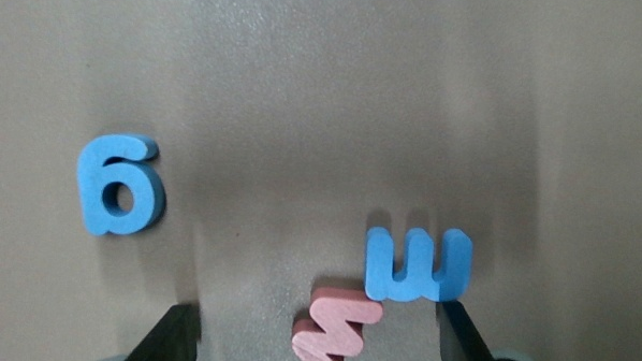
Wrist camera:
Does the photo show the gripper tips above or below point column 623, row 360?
In the photo, the gripper tips are above point column 623, row 360.
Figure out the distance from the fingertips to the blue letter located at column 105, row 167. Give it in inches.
Around 3.6 inches to the blue letter located at column 105, row 167.
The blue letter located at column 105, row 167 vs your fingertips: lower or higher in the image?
The blue letter located at column 105, row 167 is higher in the image.
